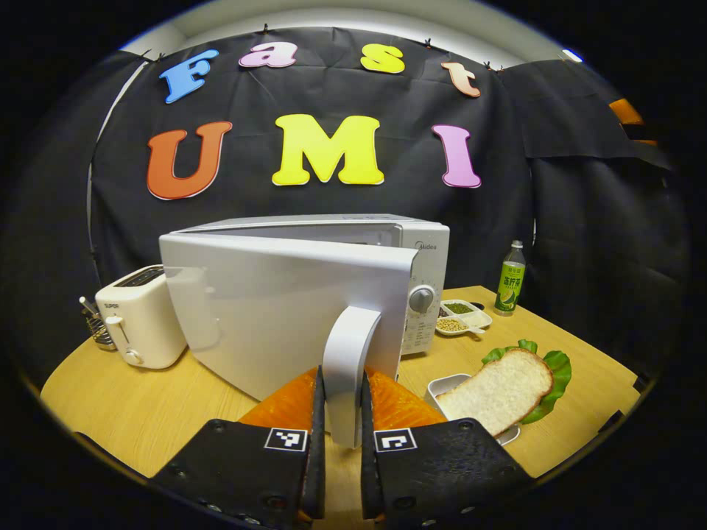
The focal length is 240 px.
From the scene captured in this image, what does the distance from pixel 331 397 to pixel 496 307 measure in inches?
20.75

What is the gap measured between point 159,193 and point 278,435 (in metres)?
0.775

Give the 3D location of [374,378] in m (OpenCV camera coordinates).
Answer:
(0.012, 0.072, 0.117)

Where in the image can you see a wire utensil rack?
(97, 327)

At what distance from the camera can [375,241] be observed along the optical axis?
0.314m

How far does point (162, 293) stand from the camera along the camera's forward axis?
284 millimetres

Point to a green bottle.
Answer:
[511, 281]

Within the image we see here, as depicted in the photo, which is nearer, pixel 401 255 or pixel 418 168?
pixel 401 255

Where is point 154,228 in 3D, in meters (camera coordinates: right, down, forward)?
(-0.599, -0.128, 0.513)

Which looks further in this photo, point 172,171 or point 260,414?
point 172,171

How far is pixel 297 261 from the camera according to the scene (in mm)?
139

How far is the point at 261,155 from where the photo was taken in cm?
59.0

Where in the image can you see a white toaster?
(138,316)

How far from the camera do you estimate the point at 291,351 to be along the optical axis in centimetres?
16.3

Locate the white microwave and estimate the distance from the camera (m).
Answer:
(421, 243), 0.292 m

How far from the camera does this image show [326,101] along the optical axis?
23.50 inches

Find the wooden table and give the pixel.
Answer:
(130, 401)

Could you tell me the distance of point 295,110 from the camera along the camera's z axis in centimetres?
58.1

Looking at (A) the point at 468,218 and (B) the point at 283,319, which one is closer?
(B) the point at 283,319

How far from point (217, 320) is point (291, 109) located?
73.4 cm

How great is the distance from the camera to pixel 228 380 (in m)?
0.249

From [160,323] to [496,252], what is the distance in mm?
1011

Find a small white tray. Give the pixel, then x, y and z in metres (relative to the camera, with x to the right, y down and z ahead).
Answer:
(447, 384), at (0.124, 0.177, 0.253)
